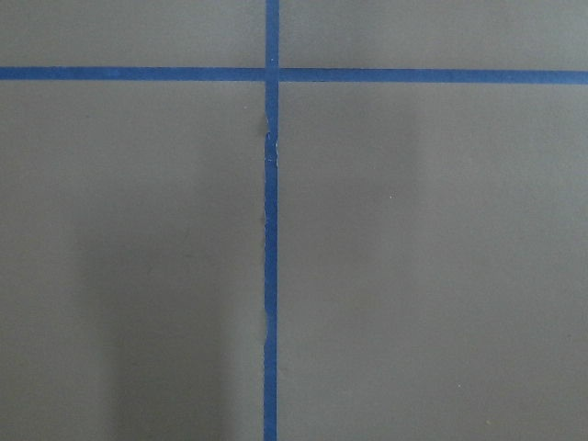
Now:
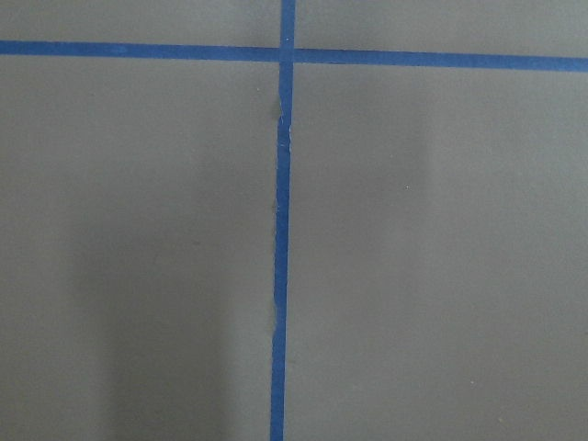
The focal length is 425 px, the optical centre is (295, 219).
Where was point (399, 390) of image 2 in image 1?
[388, 394]
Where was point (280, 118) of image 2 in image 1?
[267, 135]
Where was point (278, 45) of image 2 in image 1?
[264, 65]
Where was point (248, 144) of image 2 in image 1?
[237, 160]
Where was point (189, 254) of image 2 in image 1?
[182, 266]
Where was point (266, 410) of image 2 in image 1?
[260, 416]
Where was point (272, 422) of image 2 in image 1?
[265, 428]
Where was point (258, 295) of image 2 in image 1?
[249, 305]
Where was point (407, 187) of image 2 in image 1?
[390, 198]
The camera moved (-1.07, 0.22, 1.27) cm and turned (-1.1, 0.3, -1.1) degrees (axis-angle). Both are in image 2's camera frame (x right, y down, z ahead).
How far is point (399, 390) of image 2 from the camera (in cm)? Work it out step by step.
In image 1: (388, 394)
Lens distortion: small
Corrected for the turn = (388, 394) rotated by (1.1, -0.3, 1.1) degrees = (382, 386)
Shift in x = 382 - 399 = -17 px
Pixels from centre = 382 - 295 = 87 px
Depth = (focal length × move right - pixels from centre × move ahead) / shift = (425 × (-1.07) - 87 × 1.27) / (-17) = (-454.75 - 110.49) / (-17) = -565.24 / (-17) = 33.2 cm
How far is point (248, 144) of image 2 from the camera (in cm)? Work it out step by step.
In image 1: (237, 160)
Lens distortion: small
Corrected for the turn = (237, 160) rotated by (1.1, -0.3, 1.1) degrees = (236, 150)
Shift in x = 236 - 248 = -12 px
Pixels from centre = 236 - 295 = -59 px
Depth = (focal length × move right - pixels from centre × move ahead) / shift = (425 × (-1.07) - (-59) × 1.27) / (-12) = (-454.75 - (-74.93)) / (-12) = -379.82 / (-12) = 31.7 cm
